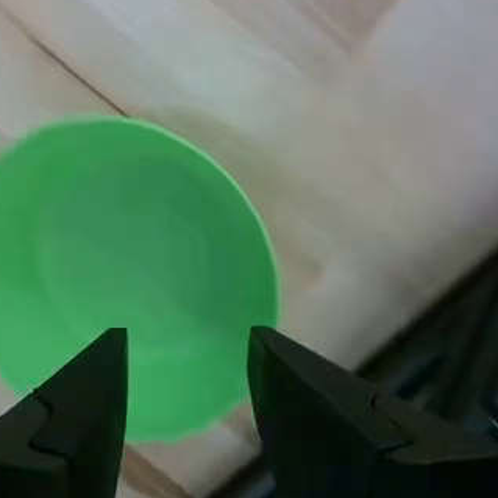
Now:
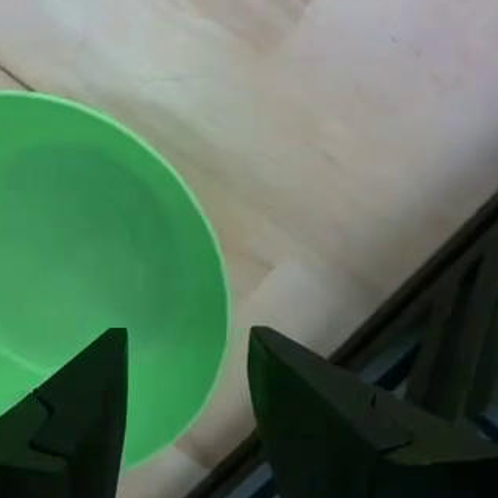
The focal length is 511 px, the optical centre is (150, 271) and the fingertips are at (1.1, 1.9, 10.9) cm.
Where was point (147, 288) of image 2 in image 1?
[208, 281]
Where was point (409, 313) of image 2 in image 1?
[446, 316]
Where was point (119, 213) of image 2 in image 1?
[188, 215]
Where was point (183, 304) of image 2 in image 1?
[238, 298]
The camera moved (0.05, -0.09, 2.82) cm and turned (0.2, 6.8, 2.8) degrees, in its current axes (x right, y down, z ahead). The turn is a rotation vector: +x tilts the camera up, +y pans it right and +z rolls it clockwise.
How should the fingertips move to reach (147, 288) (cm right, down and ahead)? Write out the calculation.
In image 1: (208, 281)
Lens distortion: small
Without the rotation = (208, 281) rotated by (-0.2, -6.8, -2.8) degrees = (148, 281)
Parallax in y = 281 - 288 = -7 px, too small to triangulate
Depth by eye ~ 18.1 cm
Right of the camera = (x - centre x) * depth / focal length = (147 - 150) * 18.1 / 511 = -0.1 cm
Down from the camera = (y - centre y) * depth / focal length = (288 - 271) * 18.1 / 511 = 0.6 cm
Offset = (right, down, depth) - fingertips = (-0.1, 0.6, 18.1) - (1.1, 1.9, 10.9) = (-1.2, -1.3, 7.2) cm
Between the fingers? no
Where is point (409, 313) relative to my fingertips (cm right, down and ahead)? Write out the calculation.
In image 1: (446, 316)
Lens distortion: small
Without the rotation = (446, 316) rotated by (-0.2, -6.8, -2.8) degrees = (372, 303)
Parallax in x = 372 - 409 = -37 px
Pixels from centre = 372 - 150 = 222 px
Depth = (focal length * move right - pixels from centre * move ahead) / parallax = (511 * 0.05 - 222 * 2.82) / (-37) = (25.55 - 626.04) / (-37) = -600.49 / (-37) = 16.2 cm
Right of the camera = (x - centre x) * depth / focal length = (409 - 150) * 16.2 / 511 = 8.2 cm
Down from the camera = (y - centre y) * depth / focal length = (313 - 271) * 16.2 / 511 = 1.3 cm
Offset = (right, down, depth) - fingertips = (8.2, 1.3, 16.2) - (1.1, 1.9, 10.9) = (7.1, -0.6, 5.3) cm
Between the fingers? no
